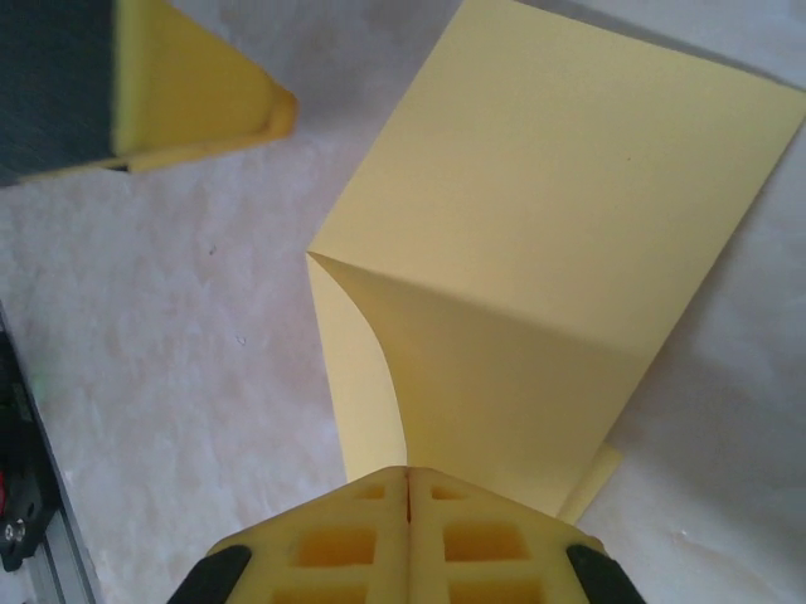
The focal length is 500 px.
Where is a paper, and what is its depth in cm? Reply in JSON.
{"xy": [544, 201], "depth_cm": 13.9}
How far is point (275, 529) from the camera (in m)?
0.069
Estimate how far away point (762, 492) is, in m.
0.116
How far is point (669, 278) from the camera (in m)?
0.129
